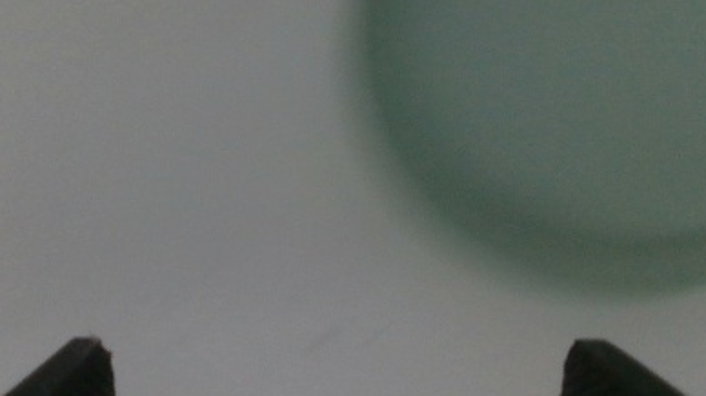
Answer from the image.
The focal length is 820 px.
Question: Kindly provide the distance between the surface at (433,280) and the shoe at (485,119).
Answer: not found

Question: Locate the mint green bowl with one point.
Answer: (612,59)

